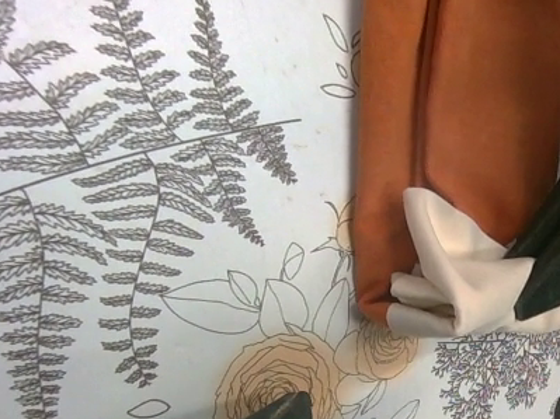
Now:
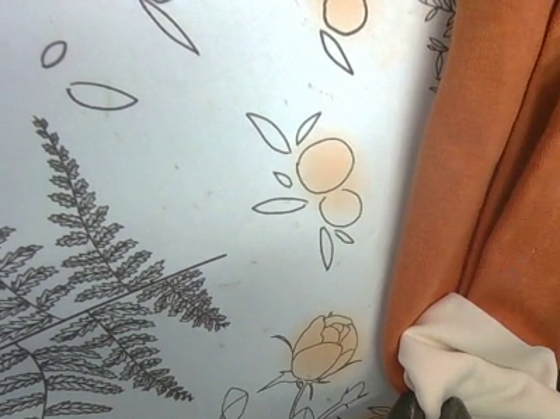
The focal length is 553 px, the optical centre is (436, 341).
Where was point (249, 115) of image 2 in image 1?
[324, 16]
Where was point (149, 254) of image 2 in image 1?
[250, 103]
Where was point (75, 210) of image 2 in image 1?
[206, 52]
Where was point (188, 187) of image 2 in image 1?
[282, 57]
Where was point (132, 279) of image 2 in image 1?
[235, 121]
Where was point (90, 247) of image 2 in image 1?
[211, 85]
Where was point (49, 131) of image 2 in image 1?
out of view
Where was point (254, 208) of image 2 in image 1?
[322, 87]
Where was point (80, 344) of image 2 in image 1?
[191, 167]
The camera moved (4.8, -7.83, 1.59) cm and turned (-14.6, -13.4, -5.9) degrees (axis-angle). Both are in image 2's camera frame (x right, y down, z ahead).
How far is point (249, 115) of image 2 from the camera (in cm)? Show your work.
Same point in image 1: (324, 16)
Lens distortion: small
Without the rotation = (324, 16) rotated by (14.6, 13.4, 5.9) degrees = (494, -211)
Parallax in y = -211 - 115 = -326 px
Pixels from centre = -211 - 341 = -552 px
Depth = (focal length × move down - pixels from centre × move ahead) / parallax = (553 × (-7.83) - (-552) × 1.59) / (-326) = (-4329.99 - (-877.68)) / (-326) = -3452.31 / (-326) = 10.6 cm
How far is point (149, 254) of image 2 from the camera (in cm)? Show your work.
Same point in image 1: (250, 103)
Lens distortion: small
Without the rotation = (250, 103) rotated by (14.6, 13.4, 5.9) degrees = (403, -86)
Parallax in y = -86 - 254 = -340 px
Pixels from centre = -86 - 341 = -427 px
Depth = (focal length × move down - pixels from centre × move ahead) / parallax = (553 × (-7.83) - (-427) × 1.59) / (-340) = (-4329.99 - (-678.93)) / (-340) = -3651.06 / (-340) = 10.7 cm
